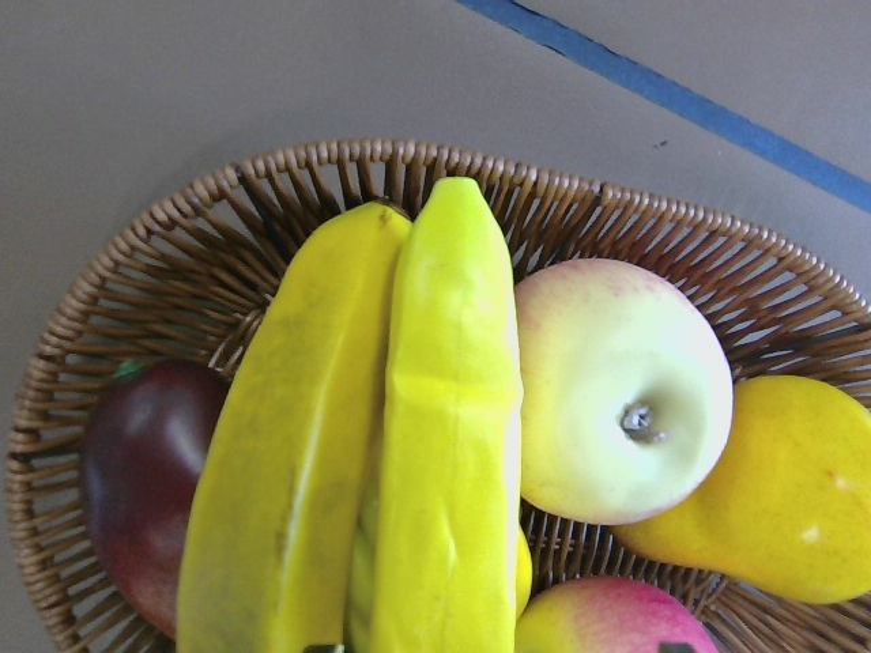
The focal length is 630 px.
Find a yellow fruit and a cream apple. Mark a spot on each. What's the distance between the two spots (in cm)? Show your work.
Yellow fruit: pixel (779, 517), depth ≈ 18.4 cm
Cream apple: pixel (628, 374), depth ≈ 16.8 cm
Gap across the image ≈ 6.5 cm
Depth gap = 18.4 - 16.8 = 1.6 cm
Distance = sqrt(gap across the image^2 + depth gap^2) = sqrt(6.5^2 + 1.6^2) = 6.7 cm
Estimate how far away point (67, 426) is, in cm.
20.1
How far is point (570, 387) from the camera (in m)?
0.168
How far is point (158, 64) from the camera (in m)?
0.217
